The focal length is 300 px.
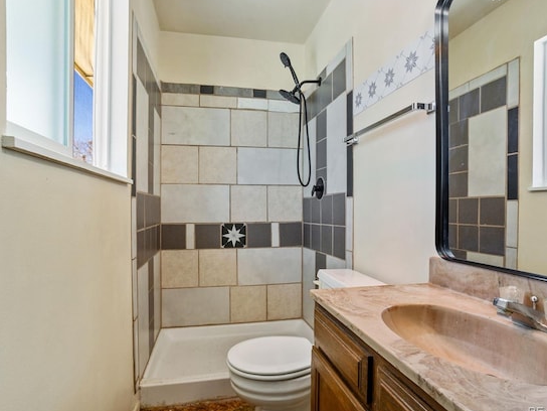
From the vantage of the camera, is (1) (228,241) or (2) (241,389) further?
(1) (228,241)

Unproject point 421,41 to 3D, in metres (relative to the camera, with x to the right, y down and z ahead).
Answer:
(0.57, -0.63, 1.15)

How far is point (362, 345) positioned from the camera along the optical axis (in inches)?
28.1

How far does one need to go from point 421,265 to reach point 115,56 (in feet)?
5.43

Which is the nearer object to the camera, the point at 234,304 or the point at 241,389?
the point at 241,389

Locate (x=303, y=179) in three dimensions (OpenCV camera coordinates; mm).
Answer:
(252, -218, 2545)

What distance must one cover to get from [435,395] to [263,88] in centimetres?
246

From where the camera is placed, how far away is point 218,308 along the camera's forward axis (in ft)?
8.04

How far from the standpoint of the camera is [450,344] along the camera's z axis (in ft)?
2.60

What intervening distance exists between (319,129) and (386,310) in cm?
163

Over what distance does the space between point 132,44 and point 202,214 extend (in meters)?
1.29

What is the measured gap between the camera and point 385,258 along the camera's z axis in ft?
4.54

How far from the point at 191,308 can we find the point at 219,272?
0.36 m

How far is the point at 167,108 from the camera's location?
7.77ft

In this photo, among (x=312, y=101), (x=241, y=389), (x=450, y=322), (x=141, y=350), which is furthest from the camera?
(x=312, y=101)

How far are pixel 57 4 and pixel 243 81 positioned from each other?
1.66 meters

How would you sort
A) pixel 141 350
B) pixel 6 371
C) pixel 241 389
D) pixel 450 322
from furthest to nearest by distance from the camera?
pixel 141 350
pixel 241 389
pixel 450 322
pixel 6 371

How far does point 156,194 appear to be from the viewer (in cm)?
219

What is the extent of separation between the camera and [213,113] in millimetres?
2440

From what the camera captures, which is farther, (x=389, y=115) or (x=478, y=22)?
(x=389, y=115)

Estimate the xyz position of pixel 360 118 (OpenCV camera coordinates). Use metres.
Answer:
(0.47, -0.47, 1.63)

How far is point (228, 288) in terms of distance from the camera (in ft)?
8.10

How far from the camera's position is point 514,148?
0.80 m
